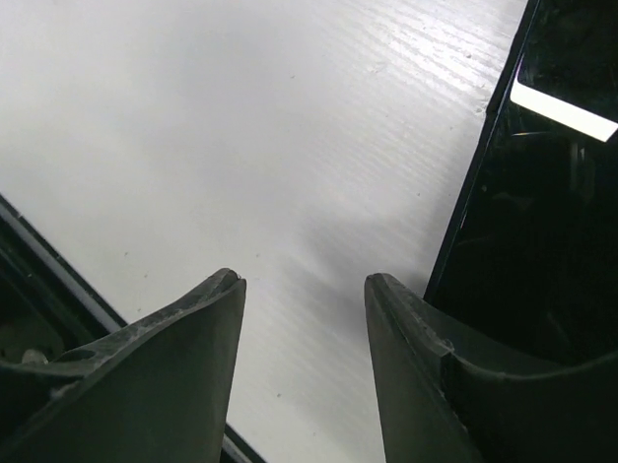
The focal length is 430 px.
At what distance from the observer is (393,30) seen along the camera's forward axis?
0.160 meters

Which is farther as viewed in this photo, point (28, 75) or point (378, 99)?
point (28, 75)

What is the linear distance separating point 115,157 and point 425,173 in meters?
0.168

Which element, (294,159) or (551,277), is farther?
(294,159)

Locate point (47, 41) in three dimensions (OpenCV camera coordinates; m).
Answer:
(-0.154, -0.112, 0.247)

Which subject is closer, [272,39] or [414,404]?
[414,404]

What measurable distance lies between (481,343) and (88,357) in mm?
74

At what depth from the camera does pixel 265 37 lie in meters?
0.184

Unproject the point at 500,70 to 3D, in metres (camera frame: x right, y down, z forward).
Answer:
(0.066, -0.056, 0.145)

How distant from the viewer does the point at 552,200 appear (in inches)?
5.41

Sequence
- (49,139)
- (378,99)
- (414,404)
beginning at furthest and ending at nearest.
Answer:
(49,139) → (378,99) → (414,404)

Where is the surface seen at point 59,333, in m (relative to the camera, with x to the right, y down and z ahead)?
(-0.154, 0.063, 0.261)

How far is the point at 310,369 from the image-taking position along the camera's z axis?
0.641 feet

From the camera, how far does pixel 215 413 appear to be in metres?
0.112

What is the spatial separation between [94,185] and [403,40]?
0.612 feet

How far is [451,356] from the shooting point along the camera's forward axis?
7.6 centimetres

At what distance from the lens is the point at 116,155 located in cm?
23.3

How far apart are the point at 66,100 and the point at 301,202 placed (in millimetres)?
163

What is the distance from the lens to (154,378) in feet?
0.228

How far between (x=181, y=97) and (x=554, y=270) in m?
0.178

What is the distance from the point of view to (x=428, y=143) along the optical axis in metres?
0.160

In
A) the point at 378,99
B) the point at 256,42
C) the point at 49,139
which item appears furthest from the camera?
the point at 49,139

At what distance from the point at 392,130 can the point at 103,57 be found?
0.548ft
